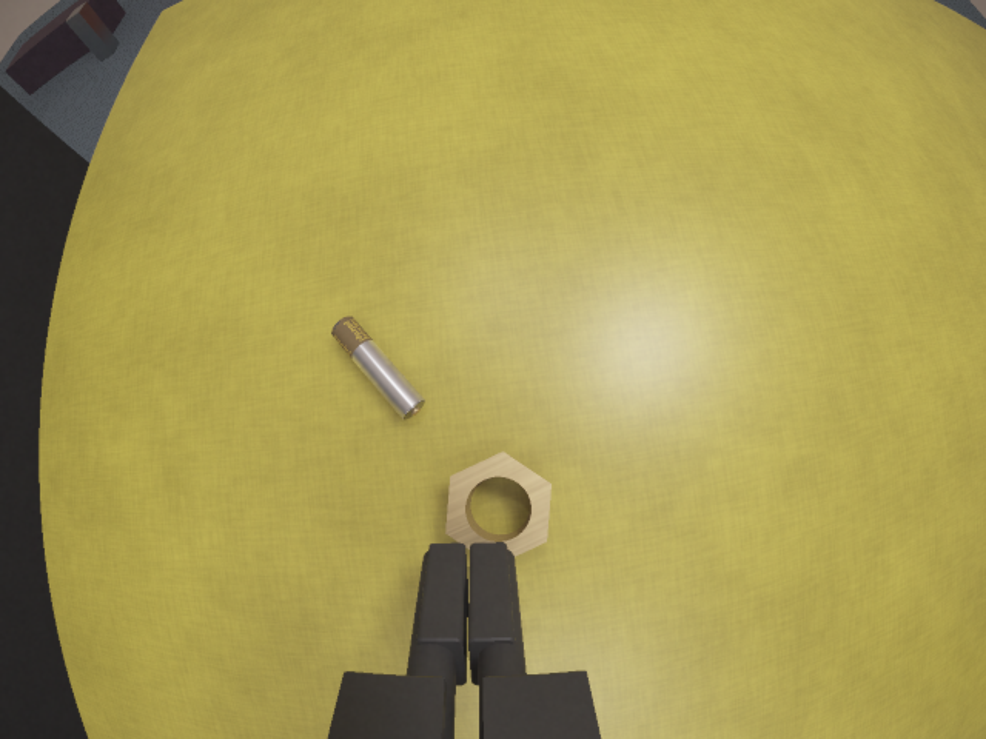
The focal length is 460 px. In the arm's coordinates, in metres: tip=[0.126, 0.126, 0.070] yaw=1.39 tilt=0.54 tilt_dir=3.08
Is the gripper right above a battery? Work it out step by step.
Battery: at (378, 368)
Spot straight below the gripper: (479, 548)
Offset right in the image ≈ -0.034 m
Offset up in the image ≈ 0.064 m
Image right, in the arm's axes = (cos(yaw), sin(yaw)) = (cos(1.39), sin(1.39)) = (0.180, 0.984)
Image up, in the arm's axes = (-sin(yaw), cos(yaw)) = (-0.984, 0.180)
Move = offset right · image right + offset up · image up = -0.034 · (0.180, 0.984) + 0.064 · (-0.984, 0.180) = (-0.069, -0.022) m
Target = tip + move = (0.126, 0.126) + (-0.069, -0.022) = (0.057, 0.104) m
Length of the move = √((-0.069)² + (-0.022)²) = 0.072 m
Lined up (within 0.02 m)? 0.072 ≥ 0.02, so no
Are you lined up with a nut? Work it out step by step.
Nut: at (498, 468)
Spot straight below the gripper: (479, 548)
Offset right in the image ≈ 0.008 m
Offset up in the image ≈ 0.028 m
Image right, in the arm's axes = (cos(yaw), sin(yaw)) = (cos(1.39), sin(1.39)) = (0.180, 0.984)
Image up, in the arm's axes = (-sin(yaw), cos(yaw)) = (-0.984, 0.180)
Move = offset right · image right + offset up · image up = 0.008 · (0.180, 0.984) + 0.028 · (-0.984, 0.180) = (-0.026, 0.013) m
Target = tip + move = (0.126, 0.126) + (-0.026, 0.013) = (0.100, 0.139) m
Length of the move = √((-0.026)² + 0.013²) = 0.029 m
Lined up (within 0.02 m)? 0.029 ≥ 0.02, so no
